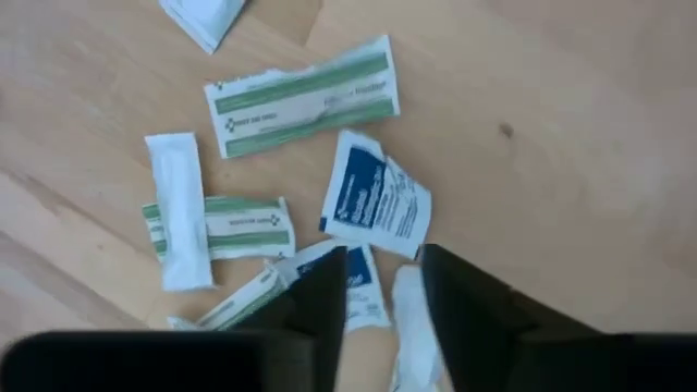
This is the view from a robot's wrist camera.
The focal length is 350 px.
Measured along the approach axis, the fingertips are short of the blue-marked square packet @ (376, 207) by 0.05 metres.
